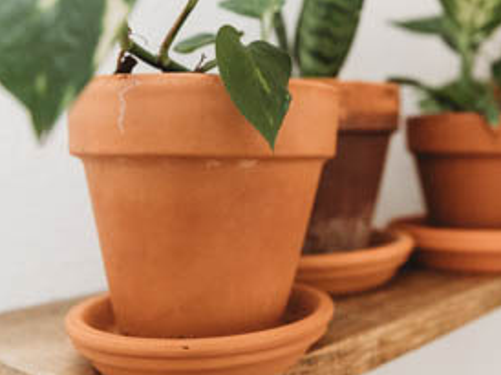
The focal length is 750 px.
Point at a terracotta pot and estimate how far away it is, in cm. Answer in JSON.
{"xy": [198, 200], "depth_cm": 33.0}
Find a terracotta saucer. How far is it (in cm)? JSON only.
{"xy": [198, 352], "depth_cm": 31.5}
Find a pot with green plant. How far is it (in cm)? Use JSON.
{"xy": [333, 24], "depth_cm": 46.7}
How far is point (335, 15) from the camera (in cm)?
46.5
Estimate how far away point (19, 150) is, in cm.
46.7
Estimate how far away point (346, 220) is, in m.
0.49
